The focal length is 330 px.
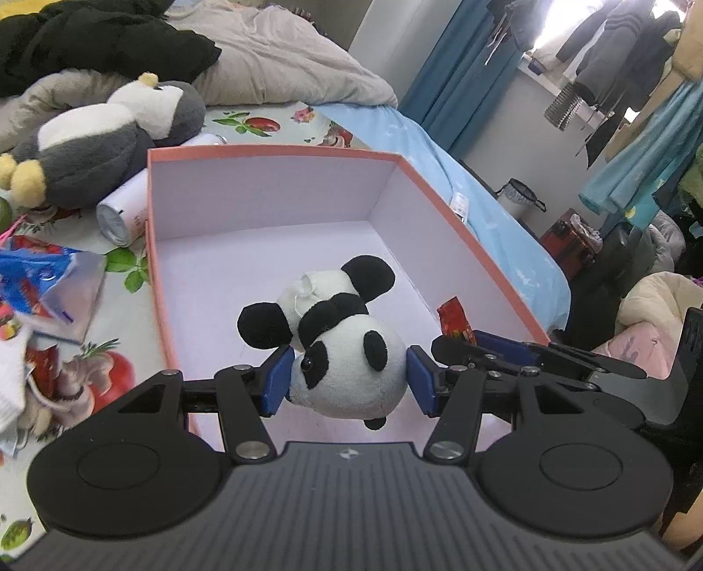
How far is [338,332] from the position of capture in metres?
0.139

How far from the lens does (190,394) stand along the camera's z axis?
0.085 meters

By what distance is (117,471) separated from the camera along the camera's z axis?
0.043m

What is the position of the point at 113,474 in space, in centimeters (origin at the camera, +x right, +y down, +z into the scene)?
(-4.5, 3.7, 4.1)

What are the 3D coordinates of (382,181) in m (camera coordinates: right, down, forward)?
(0.042, -0.128, 0.428)

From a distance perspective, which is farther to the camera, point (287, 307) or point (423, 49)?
point (423, 49)

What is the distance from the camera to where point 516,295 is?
0.303m

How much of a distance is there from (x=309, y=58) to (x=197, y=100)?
1.841 feet

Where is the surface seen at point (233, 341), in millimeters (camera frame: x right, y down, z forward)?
(-109, 60, 290)

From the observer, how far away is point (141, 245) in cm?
31.7

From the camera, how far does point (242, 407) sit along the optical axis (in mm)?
75

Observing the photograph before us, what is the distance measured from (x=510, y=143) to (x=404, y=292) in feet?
6.866

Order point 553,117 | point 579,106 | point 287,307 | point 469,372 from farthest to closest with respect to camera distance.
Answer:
point 579,106
point 553,117
point 287,307
point 469,372

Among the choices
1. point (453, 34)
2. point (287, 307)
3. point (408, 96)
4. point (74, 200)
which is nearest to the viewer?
point (287, 307)

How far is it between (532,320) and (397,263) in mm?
201

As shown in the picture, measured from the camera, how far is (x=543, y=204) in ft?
6.201

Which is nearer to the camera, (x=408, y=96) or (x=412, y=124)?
(x=412, y=124)

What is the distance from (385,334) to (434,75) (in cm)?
246.5

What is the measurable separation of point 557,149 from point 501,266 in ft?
5.851

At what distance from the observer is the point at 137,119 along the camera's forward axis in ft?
1.026

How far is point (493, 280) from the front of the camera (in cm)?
32.4

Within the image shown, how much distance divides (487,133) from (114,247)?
2.376 m

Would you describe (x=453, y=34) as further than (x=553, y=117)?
Yes
